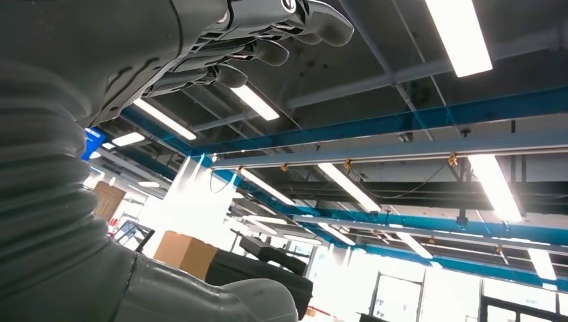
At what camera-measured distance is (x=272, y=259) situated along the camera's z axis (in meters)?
0.777
